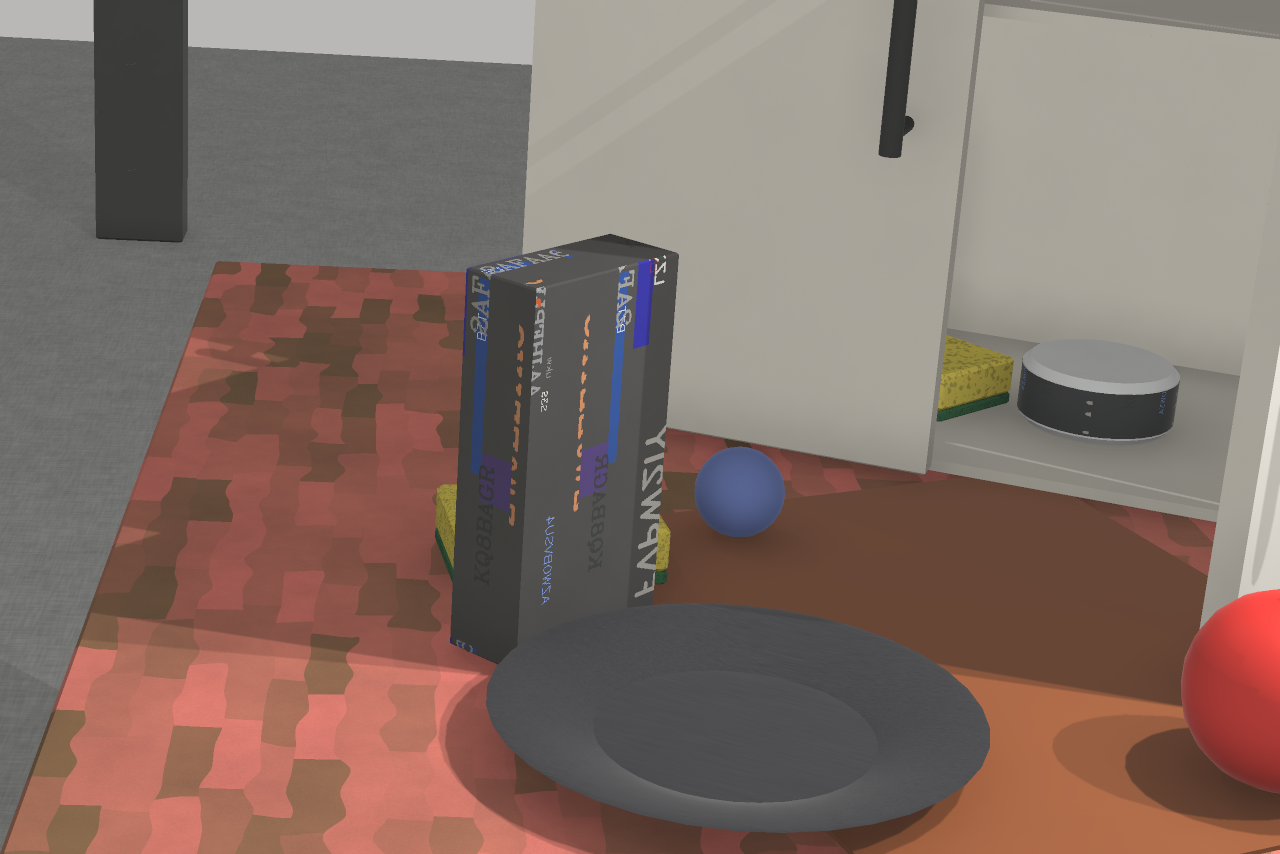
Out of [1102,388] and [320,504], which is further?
[1102,388]

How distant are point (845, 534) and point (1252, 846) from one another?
1.017ft

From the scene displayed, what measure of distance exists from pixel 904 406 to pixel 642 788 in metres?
0.396

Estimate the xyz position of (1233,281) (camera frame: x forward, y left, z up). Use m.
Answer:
(1.381, -0.347, 0.085)

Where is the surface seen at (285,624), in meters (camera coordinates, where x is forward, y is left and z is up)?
(1.001, 0.150, -0.084)

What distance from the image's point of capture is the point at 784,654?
0.980m

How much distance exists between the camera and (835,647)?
982mm

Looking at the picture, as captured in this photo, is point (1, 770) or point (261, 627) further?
point (1, 770)

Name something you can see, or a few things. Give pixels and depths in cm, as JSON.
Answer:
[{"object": "can", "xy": [1098, 391], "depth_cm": 125.1}, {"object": "plate", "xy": [738, 718], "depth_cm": 93.3}]

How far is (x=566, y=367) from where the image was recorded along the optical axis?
3.080 ft

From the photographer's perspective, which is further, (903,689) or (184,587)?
(184,587)

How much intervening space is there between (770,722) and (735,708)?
0.056 ft

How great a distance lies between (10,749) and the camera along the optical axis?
2.231 metres

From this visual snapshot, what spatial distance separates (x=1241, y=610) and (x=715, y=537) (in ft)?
0.961

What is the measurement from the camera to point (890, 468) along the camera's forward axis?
121.8 cm

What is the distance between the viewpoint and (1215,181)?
1.368 metres

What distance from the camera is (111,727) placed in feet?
2.964

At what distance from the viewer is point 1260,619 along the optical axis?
89.1cm
